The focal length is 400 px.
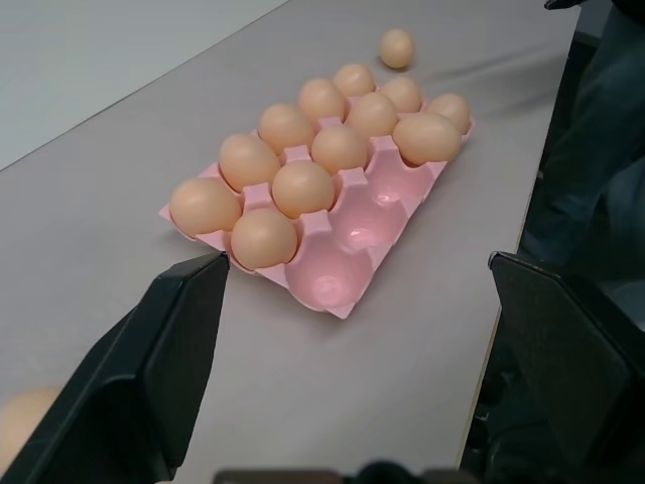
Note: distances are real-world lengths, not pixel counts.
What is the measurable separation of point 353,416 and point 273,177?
153 mm

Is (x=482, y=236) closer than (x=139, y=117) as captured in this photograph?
Yes

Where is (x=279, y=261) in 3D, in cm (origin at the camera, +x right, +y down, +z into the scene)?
(-2.4, 1.0, 22.1)

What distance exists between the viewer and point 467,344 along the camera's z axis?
0.727 ft

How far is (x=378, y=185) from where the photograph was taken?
0.284m

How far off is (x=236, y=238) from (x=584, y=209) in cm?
90.3

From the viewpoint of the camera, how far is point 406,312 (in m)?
0.234

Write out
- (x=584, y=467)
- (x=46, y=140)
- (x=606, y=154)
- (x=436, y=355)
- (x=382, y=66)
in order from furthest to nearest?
(x=606, y=154) → (x=382, y=66) → (x=46, y=140) → (x=436, y=355) → (x=584, y=467)

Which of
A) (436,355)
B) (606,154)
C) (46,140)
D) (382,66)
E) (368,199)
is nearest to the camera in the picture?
(436,355)

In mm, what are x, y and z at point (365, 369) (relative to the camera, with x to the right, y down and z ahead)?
(23, 67, 210)

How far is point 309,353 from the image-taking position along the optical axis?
216 millimetres

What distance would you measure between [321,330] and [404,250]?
8.2cm

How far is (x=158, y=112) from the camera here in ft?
1.153

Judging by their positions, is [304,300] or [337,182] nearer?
[304,300]

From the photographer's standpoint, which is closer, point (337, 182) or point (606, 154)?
point (337, 182)

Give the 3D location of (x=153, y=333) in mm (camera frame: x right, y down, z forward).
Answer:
(-27, 15, 64)

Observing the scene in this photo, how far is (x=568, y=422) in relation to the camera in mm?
72

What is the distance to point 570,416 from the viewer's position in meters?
0.072

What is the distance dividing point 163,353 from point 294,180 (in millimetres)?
184

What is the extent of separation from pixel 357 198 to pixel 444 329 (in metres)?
0.097

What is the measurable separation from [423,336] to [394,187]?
4.42 inches

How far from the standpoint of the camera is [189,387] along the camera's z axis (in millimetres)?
74

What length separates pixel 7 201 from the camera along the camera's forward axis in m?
0.276
